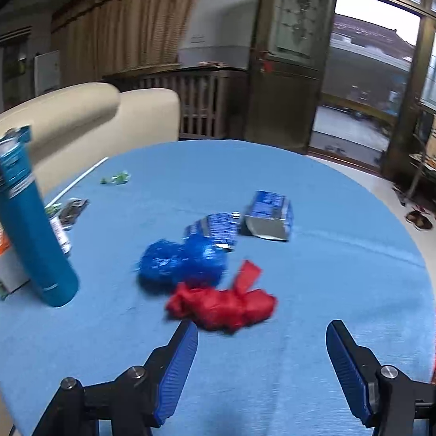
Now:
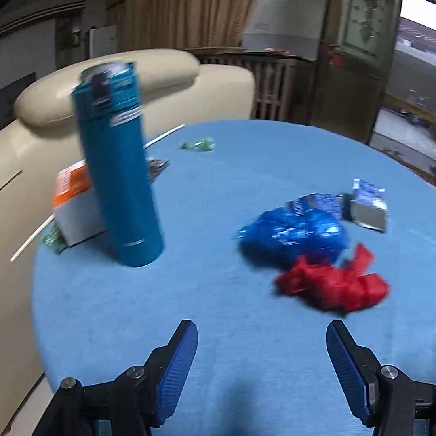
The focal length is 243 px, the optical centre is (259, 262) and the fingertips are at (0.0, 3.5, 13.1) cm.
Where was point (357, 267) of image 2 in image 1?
[240, 285]
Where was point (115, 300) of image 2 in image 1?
[44, 339]
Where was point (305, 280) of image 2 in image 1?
[184, 305]
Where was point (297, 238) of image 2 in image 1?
[173, 267]
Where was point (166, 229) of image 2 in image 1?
[80, 270]
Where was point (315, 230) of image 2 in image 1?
[190, 257]
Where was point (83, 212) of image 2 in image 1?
[13, 264]
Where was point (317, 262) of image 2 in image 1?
[198, 286]
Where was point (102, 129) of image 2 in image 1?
[5, 201]
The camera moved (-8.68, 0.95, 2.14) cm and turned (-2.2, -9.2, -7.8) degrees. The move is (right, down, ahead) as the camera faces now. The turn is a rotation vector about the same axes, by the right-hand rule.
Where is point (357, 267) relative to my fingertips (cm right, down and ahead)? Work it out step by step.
Same point in image 1: (240, 285)
Lens distortion: too large to triangulate
Depth by eye ~ 24.9 cm
Right of the camera ~ 10.7 cm
Down from the camera ~ 0.6 cm
Offset = (right, down, depth) - fingertips = (10.7, 0.6, 24.9) - (0.0, 3.5, 13.1) = (10.7, -2.9, 11.8) cm
Between the fingers? no
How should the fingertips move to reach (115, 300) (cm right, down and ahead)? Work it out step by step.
Same point in image 1: (44, 339)
Lens distortion: too large to triangulate
Depth by eye ~ 22.2 cm
Right of the camera ~ -15.1 cm
Down from the camera ~ 4.1 cm
Offset = (right, down, depth) - fingertips = (-15.1, 4.1, 22.2) - (0.0, 3.5, 13.1) = (-15.1, 0.6, 9.1) cm
Between the fingers? no
